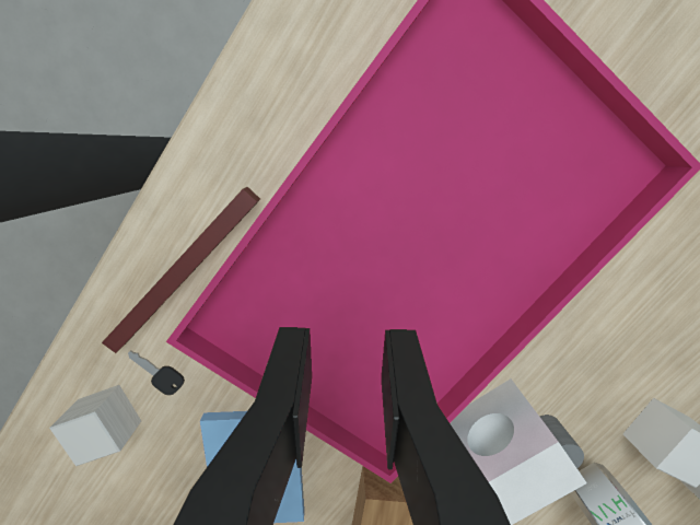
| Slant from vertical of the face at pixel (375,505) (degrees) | 89° |
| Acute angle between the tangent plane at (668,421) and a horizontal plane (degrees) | 90° |
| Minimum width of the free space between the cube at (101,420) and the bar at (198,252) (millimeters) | 36 mm |
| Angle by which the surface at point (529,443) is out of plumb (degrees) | 0° |
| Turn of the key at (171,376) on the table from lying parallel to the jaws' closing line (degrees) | 44° |
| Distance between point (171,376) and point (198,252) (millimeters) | 110 mm |
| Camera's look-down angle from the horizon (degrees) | 74° |
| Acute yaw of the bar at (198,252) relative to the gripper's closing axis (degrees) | 46° |
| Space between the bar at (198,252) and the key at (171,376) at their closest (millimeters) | 6 mm |
